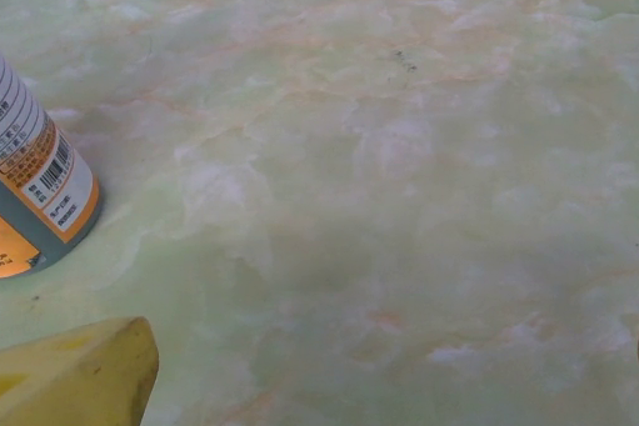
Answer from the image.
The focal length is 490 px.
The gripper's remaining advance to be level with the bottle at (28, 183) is 7cm.
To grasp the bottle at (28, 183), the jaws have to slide left.
